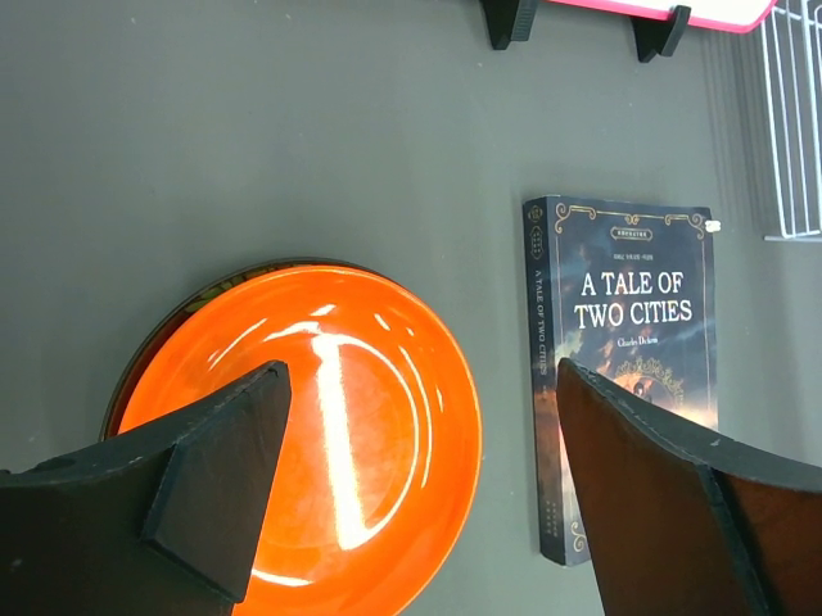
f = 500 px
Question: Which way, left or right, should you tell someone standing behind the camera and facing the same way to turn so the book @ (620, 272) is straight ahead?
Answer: right

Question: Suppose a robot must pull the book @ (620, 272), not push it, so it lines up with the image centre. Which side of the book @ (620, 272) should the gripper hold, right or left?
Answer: left

